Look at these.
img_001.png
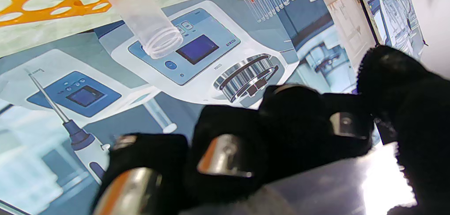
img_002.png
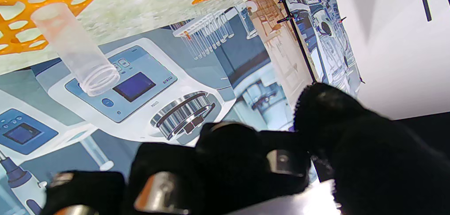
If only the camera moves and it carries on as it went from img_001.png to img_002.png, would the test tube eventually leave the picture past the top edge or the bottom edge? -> the bottom edge
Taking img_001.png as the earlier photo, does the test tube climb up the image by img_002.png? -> no
